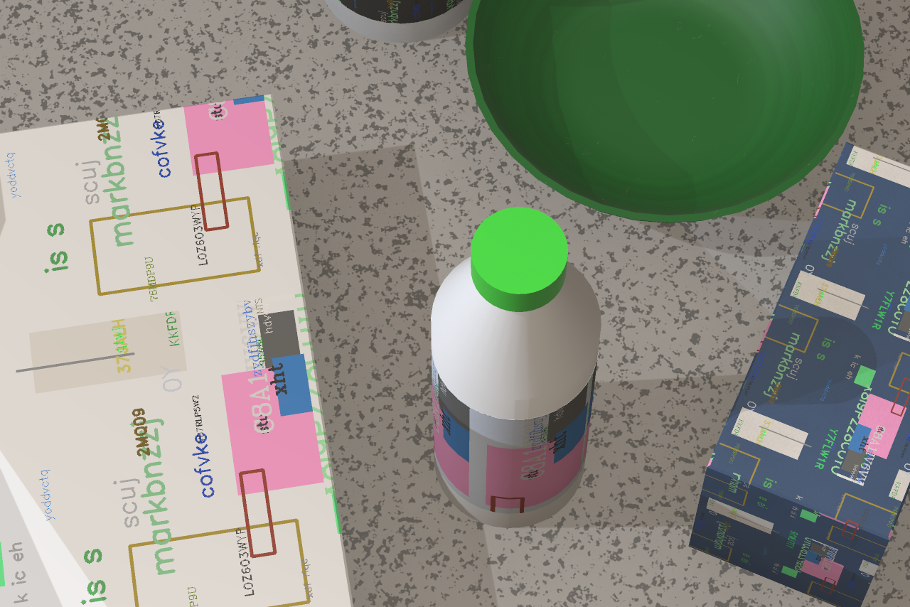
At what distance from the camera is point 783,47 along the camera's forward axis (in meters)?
1.030

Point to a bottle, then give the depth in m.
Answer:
[513,372], 0.841 m

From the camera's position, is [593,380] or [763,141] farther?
[763,141]

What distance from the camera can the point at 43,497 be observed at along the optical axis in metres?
0.904

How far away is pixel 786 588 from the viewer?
0.946m

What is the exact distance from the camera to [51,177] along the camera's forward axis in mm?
957

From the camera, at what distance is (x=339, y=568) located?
2.929ft

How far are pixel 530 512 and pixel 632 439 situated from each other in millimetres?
53

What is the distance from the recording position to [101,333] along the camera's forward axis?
93.0 centimetres

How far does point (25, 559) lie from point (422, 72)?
0.264m

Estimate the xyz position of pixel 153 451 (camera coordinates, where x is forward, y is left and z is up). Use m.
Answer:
(0.911, 0.104, -0.051)

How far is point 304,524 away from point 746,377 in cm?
15.9

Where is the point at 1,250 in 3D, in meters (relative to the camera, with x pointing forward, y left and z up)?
(0.944, 0.162, 0.019)

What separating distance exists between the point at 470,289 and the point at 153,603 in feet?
0.525

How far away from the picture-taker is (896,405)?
0.891 m

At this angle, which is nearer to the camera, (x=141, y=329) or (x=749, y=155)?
(x=141, y=329)

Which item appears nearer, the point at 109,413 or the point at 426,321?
the point at 109,413

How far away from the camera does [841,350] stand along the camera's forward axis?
89.9cm
